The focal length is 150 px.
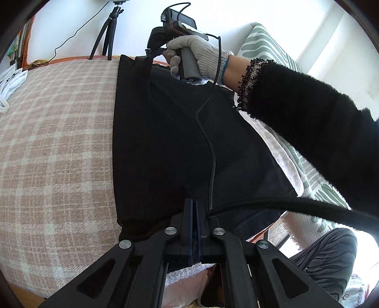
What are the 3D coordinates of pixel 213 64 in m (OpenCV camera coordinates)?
(0.036, -0.164, 0.201)

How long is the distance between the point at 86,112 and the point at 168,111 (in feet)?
0.460

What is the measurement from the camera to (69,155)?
123 millimetres

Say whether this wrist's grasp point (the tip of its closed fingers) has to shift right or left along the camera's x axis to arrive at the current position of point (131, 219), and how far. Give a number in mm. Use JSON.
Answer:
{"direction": "left", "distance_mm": 52}

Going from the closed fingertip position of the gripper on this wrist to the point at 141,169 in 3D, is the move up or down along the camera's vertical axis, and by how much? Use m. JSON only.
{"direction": "up", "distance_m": 0.028}

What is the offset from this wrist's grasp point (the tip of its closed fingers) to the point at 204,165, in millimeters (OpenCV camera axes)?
(18, -33, 67)

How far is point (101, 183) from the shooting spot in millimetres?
127

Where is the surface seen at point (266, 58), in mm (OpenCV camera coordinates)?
(313, -440, 431)

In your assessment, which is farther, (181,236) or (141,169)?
(141,169)

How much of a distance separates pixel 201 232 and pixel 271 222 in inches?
6.50

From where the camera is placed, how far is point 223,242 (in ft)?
0.224

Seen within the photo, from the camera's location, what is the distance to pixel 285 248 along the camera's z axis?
64.3 centimetres

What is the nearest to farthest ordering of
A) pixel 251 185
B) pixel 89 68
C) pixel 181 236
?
pixel 181 236, pixel 251 185, pixel 89 68

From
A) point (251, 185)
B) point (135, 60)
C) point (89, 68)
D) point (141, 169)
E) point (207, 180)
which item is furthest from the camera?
point (135, 60)

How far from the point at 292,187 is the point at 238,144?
170 mm

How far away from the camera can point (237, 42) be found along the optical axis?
0.490 meters

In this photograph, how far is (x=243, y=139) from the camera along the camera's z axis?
11.30 inches

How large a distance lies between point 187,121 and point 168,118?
0.115 feet

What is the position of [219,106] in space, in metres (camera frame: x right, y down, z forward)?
(0.071, -0.142, 0.341)

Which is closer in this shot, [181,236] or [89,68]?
[181,236]

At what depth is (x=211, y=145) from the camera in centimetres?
22.6

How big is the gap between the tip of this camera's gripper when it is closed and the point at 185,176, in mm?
46

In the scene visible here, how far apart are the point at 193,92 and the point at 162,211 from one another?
0.308 m

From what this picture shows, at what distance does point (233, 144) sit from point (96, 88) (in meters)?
0.286

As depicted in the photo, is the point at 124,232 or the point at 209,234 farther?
the point at 124,232

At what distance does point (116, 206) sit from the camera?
0.116m

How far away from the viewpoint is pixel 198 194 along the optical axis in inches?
6.49
